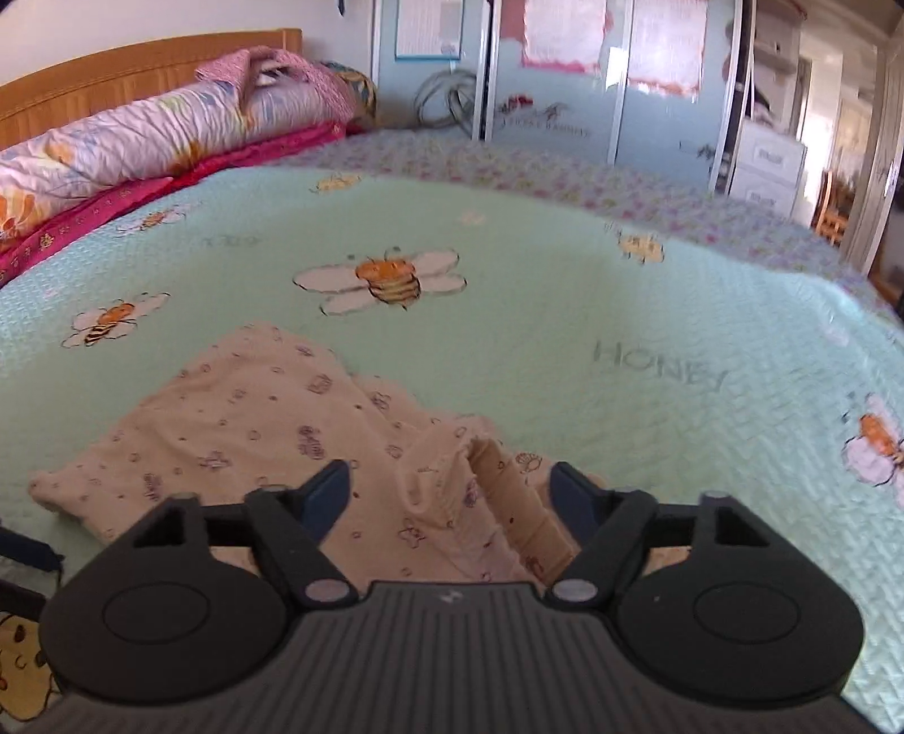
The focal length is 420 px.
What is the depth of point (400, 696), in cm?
3.7
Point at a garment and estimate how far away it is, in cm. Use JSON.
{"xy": [440, 506], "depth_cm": 20.0}
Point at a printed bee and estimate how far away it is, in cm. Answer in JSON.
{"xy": [396, 279], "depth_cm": 42.5}
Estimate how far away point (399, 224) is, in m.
0.556
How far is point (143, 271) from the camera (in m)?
0.446
